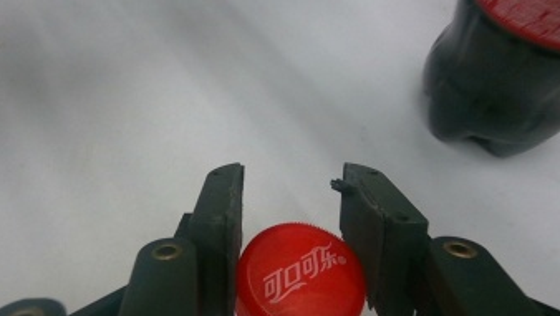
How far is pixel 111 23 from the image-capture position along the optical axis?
8.64 inches

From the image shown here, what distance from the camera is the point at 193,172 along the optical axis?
0.546ft

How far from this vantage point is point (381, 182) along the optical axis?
0.09 meters

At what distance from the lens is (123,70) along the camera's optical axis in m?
0.20

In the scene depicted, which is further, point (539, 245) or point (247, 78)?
point (247, 78)

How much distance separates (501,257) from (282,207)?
88 millimetres

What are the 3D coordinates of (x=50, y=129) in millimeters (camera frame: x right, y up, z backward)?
(-120, 15, -182)

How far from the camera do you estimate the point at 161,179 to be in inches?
6.51

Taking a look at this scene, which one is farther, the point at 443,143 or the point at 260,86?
the point at 260,86

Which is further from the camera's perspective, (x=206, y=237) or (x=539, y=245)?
(x=539, y=245)

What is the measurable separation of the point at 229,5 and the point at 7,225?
0.17 meters

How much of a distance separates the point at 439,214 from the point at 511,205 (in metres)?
0.03

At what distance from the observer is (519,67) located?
4.75 inches

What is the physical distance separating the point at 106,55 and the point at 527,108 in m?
0.21

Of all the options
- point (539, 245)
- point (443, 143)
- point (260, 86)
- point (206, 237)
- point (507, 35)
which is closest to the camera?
point (206, 237)

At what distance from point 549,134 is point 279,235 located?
0.12 metres

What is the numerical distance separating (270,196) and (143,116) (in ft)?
0.27

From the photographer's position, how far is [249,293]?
0.07 meters

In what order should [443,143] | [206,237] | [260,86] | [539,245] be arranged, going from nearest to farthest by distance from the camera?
[206,237], [539,245], [443,143], [260,86]

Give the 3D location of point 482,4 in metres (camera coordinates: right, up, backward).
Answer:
(0.064, 0.049, -0.119)

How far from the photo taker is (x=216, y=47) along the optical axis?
206 millimetres

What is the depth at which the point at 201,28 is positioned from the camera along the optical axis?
0.701ft

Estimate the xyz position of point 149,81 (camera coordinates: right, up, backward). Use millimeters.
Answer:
(-71, 42, -195)
